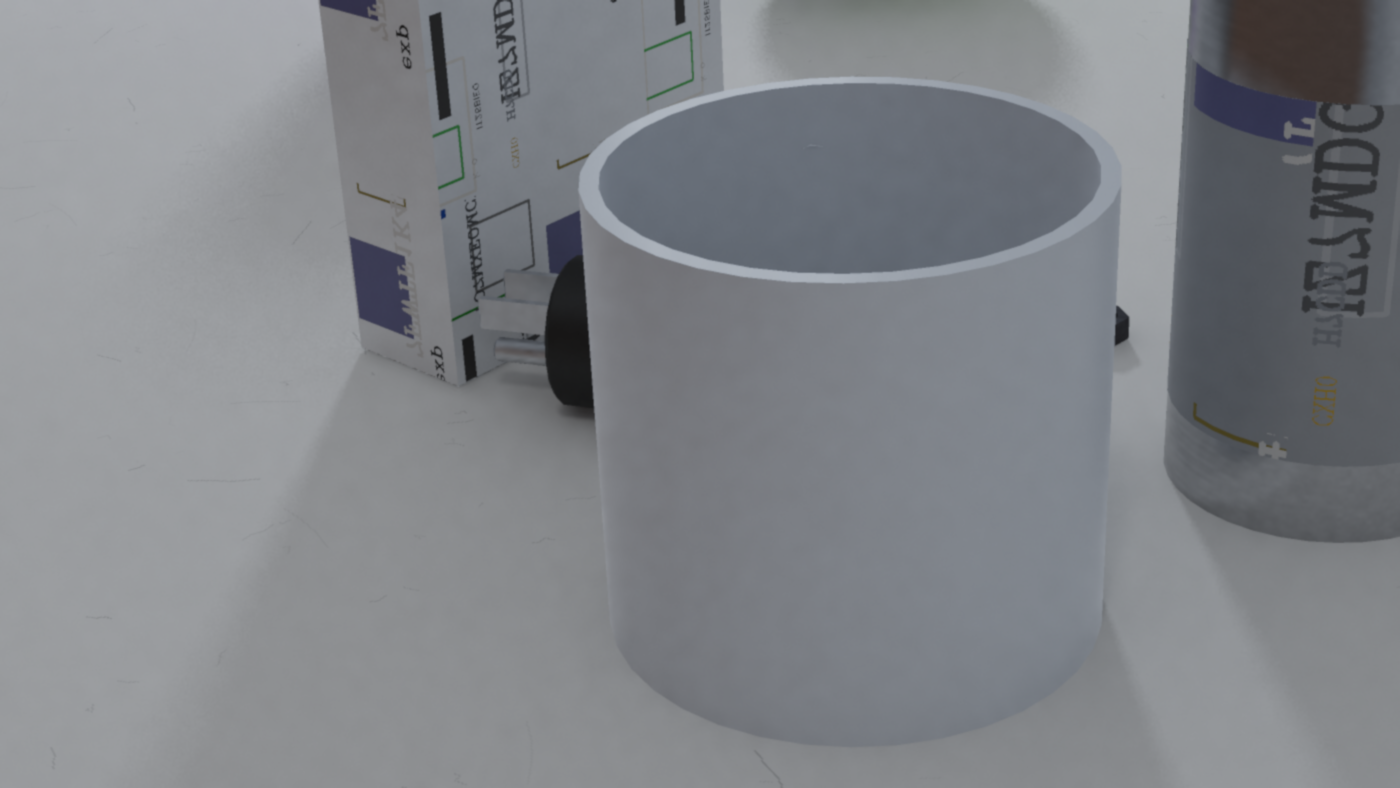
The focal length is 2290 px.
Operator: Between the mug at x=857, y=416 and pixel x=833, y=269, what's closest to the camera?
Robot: mug at x=857, y=416
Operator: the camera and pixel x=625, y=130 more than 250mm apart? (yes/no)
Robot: yes
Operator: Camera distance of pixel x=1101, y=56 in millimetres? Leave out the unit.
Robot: 613
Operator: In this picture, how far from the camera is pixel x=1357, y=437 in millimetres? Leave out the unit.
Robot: 382
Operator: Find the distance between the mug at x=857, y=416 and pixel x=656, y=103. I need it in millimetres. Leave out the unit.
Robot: 173
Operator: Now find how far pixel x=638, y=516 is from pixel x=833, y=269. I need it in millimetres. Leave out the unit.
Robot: 70
